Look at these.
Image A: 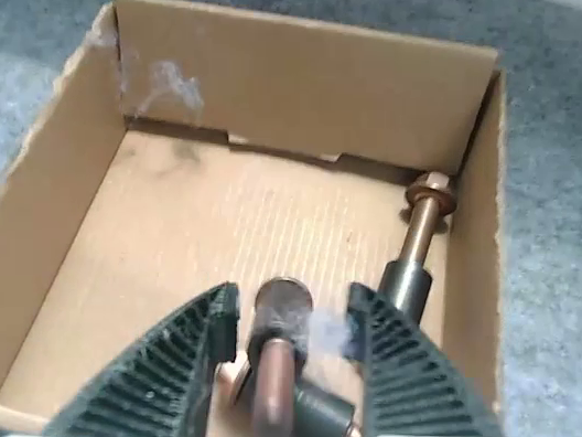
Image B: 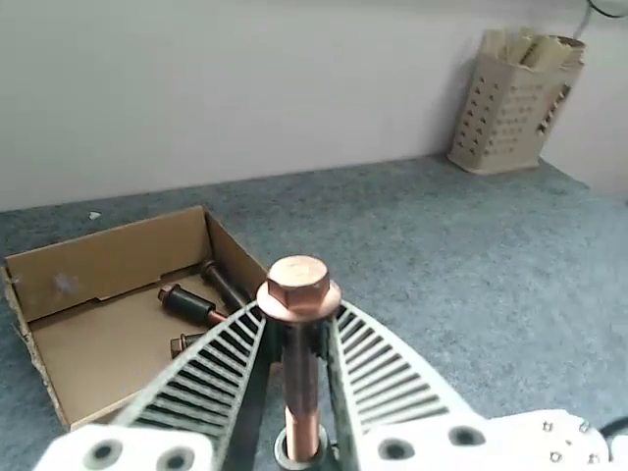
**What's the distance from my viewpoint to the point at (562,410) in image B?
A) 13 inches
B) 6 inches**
A) 13 inches

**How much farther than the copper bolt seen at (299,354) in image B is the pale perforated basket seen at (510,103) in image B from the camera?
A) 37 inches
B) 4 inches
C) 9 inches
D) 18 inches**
D) 18 inches

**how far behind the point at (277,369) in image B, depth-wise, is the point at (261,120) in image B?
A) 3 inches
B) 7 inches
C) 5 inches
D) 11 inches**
B) 7 inches

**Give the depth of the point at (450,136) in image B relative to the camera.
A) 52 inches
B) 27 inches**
B) 27 inches

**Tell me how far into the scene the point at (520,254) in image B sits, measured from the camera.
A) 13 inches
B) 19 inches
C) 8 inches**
B) 19 inches

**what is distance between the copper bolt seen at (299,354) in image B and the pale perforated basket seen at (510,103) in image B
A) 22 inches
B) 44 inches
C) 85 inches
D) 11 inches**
A) 22 inches

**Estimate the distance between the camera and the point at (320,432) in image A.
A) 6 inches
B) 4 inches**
A) 6 inches

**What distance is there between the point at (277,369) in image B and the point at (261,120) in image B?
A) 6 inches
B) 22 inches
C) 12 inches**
C) 12 inches

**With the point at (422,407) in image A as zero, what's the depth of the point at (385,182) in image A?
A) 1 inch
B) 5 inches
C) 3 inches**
B) 5 inches

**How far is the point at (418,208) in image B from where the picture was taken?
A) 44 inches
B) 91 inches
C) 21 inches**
C) 21 inches

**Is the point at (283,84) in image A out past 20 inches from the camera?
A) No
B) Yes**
A) No

